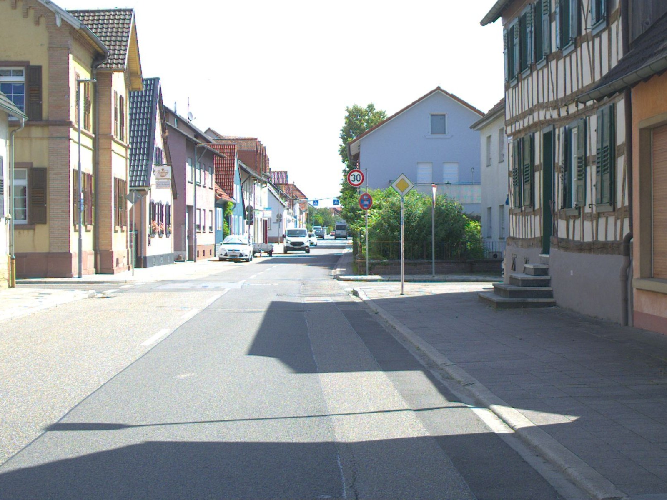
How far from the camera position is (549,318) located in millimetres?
23123

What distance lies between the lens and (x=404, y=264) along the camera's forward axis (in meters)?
49.2

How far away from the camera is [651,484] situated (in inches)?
331

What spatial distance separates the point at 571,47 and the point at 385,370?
39.4 feet

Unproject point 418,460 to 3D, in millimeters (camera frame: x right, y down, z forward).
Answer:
(560, 1383, 9460)

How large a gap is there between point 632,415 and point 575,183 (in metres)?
14.8

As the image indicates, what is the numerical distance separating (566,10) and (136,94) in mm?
33039

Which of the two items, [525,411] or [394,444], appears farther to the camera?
[525,411]

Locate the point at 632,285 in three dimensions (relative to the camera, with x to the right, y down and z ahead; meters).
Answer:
(4.22, 0.49, 20.20)

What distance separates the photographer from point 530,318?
23.4 meters

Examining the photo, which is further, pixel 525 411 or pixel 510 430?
pixel 525 411

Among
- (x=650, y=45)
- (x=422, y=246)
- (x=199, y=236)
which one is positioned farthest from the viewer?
(x=199, y=236)

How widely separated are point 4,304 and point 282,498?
21751 mm

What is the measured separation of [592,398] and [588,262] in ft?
37.4

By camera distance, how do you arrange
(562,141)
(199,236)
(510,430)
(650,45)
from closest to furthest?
(510,430) → (650,45) → (562,141) → (199,236)

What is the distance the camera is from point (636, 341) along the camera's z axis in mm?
17891

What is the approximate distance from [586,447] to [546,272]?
17.1 m

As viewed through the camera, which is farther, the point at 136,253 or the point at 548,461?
the point at 136,253

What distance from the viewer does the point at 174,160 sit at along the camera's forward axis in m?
68.8

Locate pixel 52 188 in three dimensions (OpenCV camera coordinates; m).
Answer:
(-9.10, -1.99, 46.20)

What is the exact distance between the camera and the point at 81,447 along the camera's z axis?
992 cm

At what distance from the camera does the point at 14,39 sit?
4617 cm

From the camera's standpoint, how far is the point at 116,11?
55.5 m
